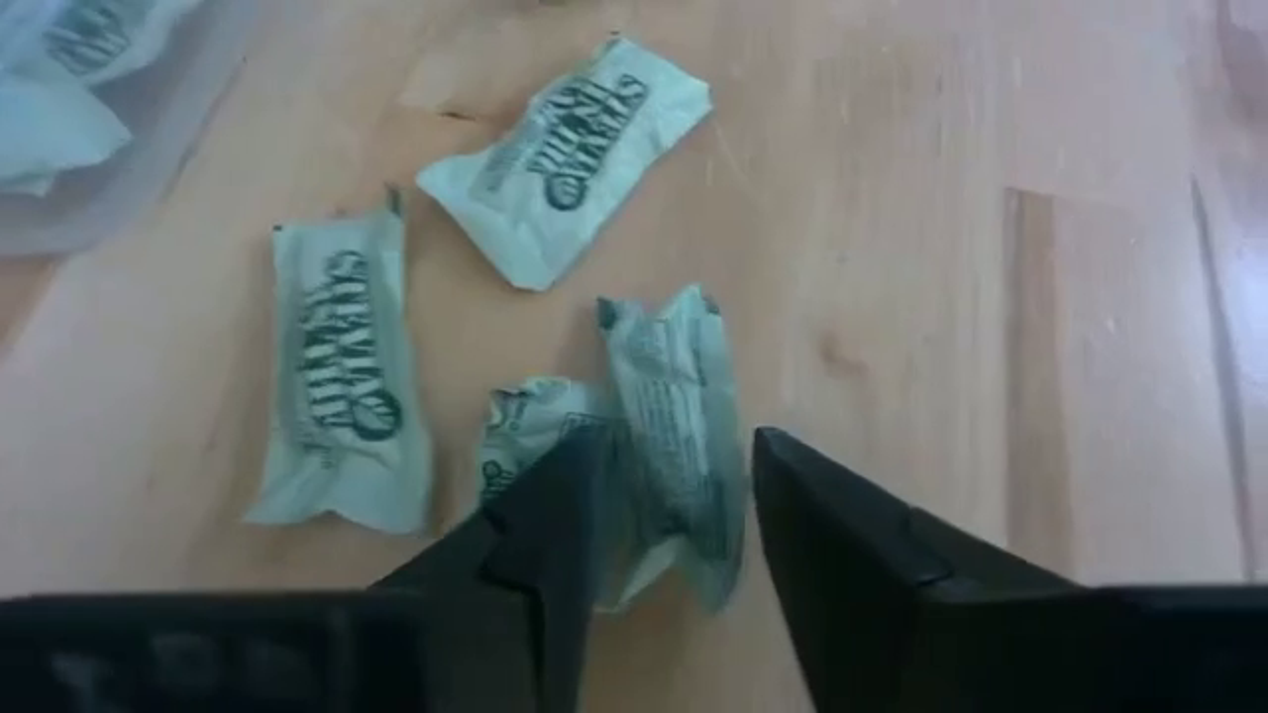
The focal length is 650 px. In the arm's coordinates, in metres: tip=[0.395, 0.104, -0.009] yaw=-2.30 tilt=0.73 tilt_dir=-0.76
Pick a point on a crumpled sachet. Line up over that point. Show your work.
Crumpled sachet: pixel (664, 424)
Where the gripper would land: (690, 464)
Gap right in the image ≈ -0.005 m
Gap up in the image ≈ 0.004 m
Image right, in the arm's axes = (cos(yaw), sin(yaw)) = (cos(-2.30), sin(-2.30)) = (-0.666, -0.746)
Image up, in the arm's axes = (-sin(yaw), cos(yaw)) = (0.746, -0.666)
Move = gap right × image right + gap up × image up = -0.005 × (-0.666, -0.746) + 0.004 × (0.746, -0.666) = (0.006, 0.001) m
Goal = tip + move = (0.395, 0.104) + (0.006, 0.001) = (0.401, 0.105) m
Length of the move = √(0.006² + 0.001²) = 0.006 m
Already lined up (within 0.02 m)? 0.006 < 0.02, so yes
